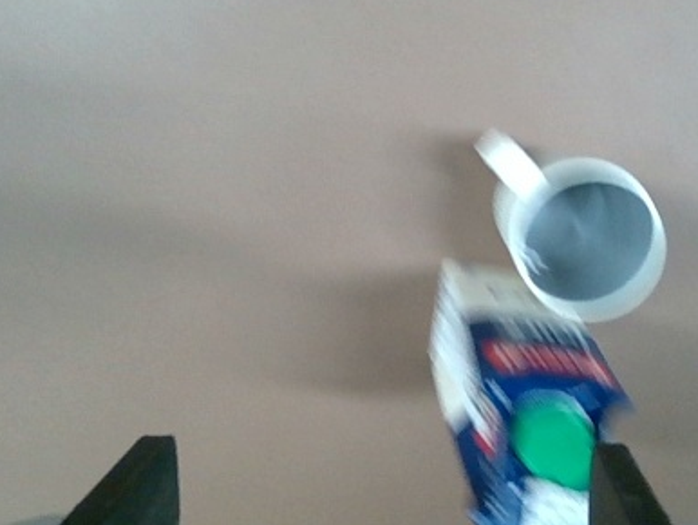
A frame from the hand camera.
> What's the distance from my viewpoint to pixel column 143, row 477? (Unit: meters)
Pixel column 143, row 477 sits about 0.142 m away.
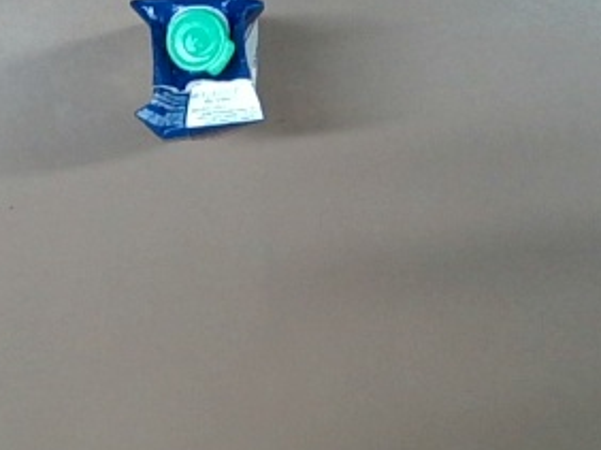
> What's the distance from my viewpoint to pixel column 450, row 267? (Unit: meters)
Pixel column 450, row 267 sits about 0.652 m away.
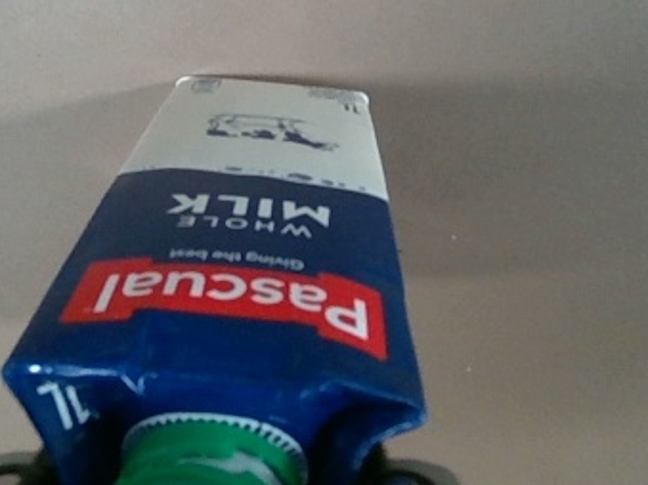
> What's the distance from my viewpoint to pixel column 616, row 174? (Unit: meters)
Pixel column 616, row 174 sits about 0.307 m away.
